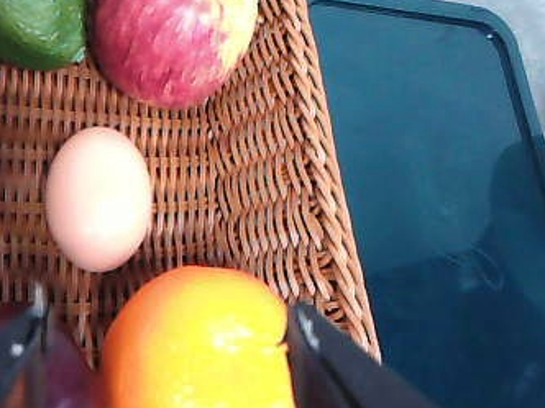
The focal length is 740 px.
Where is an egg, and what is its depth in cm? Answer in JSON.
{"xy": [99, 189], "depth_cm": 29.2}
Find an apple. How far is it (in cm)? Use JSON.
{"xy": [176, 17], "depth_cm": 30.5}
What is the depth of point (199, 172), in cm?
35.9
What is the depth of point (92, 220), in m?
0.289
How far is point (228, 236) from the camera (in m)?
0.345
